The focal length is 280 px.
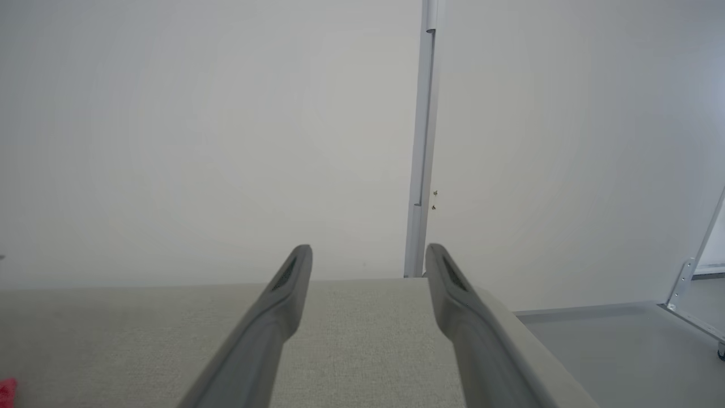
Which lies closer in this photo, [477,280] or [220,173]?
[220,173]

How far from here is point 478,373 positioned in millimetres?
63

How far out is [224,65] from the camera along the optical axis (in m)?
0.527

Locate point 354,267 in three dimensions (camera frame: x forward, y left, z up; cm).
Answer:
(67.9, 1.8, -15.3)

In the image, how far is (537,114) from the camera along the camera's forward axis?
2.236ft

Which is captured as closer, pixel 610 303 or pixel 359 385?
pixel 359 385

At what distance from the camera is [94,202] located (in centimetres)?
54.7

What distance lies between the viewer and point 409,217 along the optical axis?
0.674 metres

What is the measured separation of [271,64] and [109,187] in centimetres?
40.4

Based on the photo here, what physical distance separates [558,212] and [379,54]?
637mm

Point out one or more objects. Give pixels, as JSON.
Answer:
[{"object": "garment", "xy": [7, 391]}]

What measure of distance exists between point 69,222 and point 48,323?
0.284 metres

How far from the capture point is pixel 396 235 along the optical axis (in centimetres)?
67.6

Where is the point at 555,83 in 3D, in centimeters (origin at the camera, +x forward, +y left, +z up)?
(66.4, -46.6, 29.1)

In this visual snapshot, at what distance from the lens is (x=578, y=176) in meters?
0.746

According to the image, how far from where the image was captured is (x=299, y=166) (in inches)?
23.57

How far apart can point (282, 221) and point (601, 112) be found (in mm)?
835
